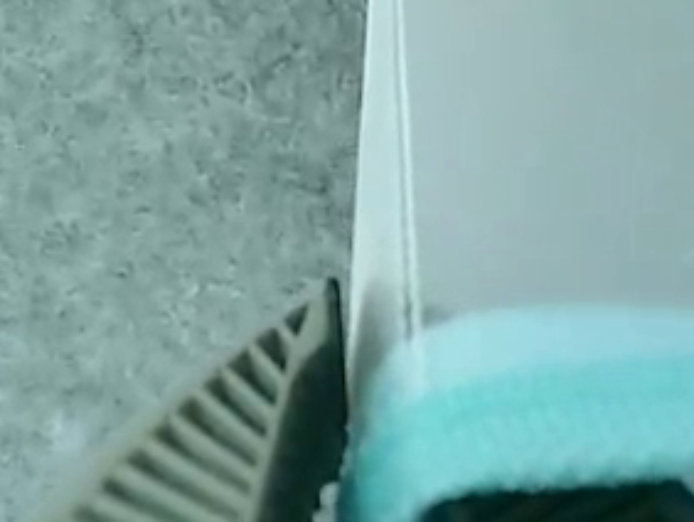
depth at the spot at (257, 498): 99 millimetres
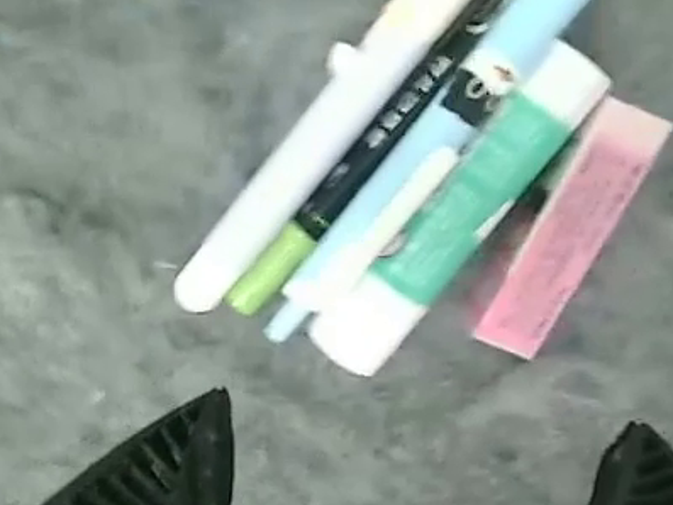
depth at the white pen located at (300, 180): 168 millimetres
